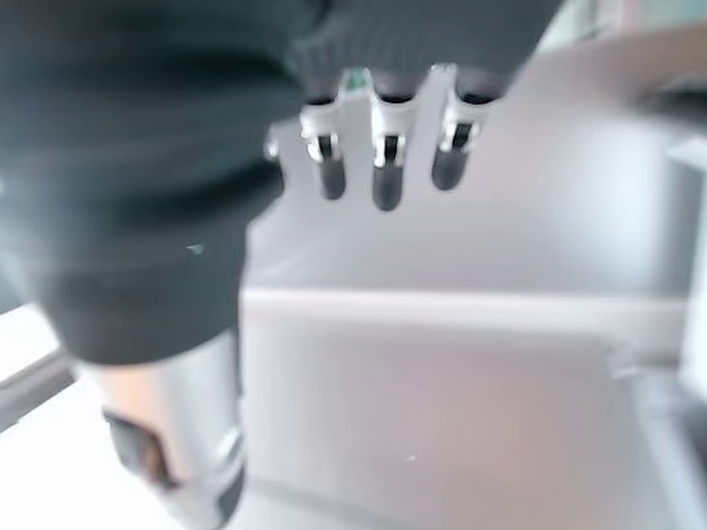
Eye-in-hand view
- depth reading for pixel 460,146: 6.9 inches
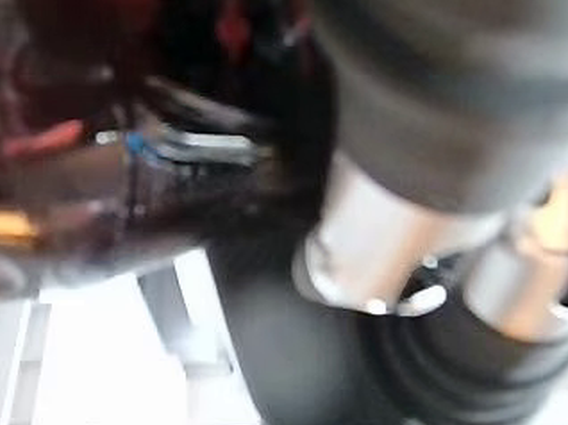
- depth reading for pixel 438,206: 3.0 inches
